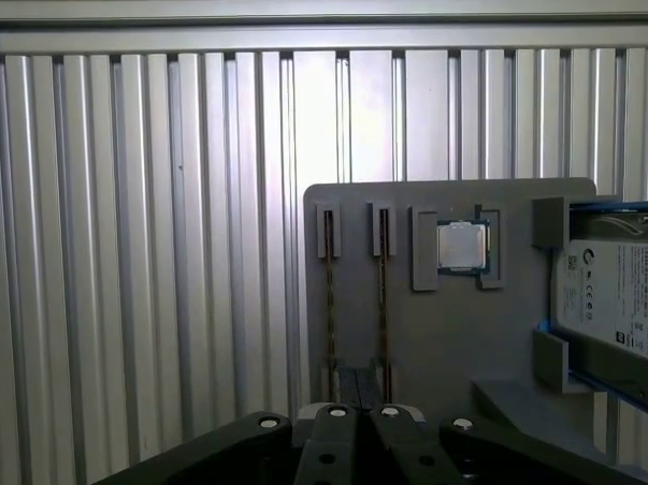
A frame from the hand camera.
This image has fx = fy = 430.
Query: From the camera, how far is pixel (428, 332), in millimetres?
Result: 297 mm
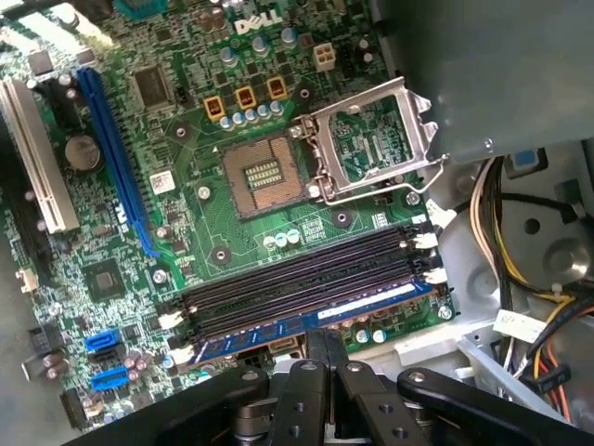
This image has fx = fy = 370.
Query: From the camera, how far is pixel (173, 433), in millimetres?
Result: 83 mm
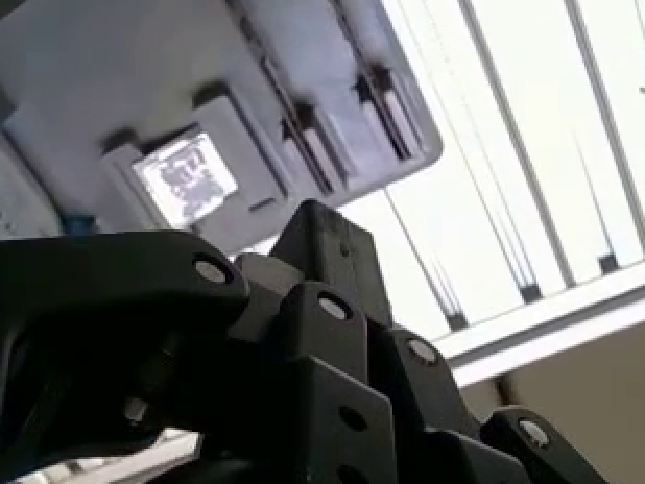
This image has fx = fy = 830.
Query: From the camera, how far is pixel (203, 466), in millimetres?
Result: 84 mm
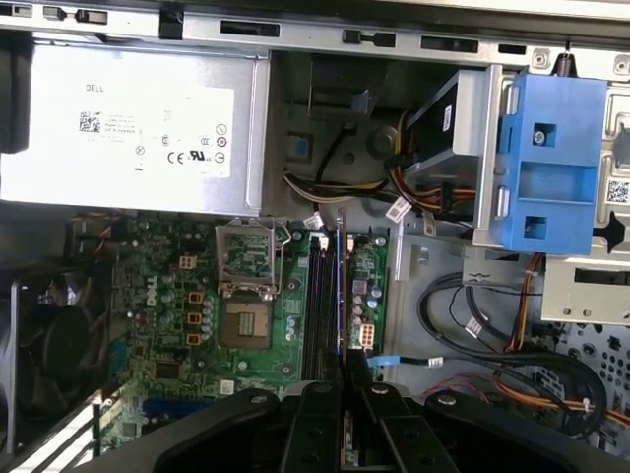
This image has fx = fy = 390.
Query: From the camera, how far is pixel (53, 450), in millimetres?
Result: 286 mm
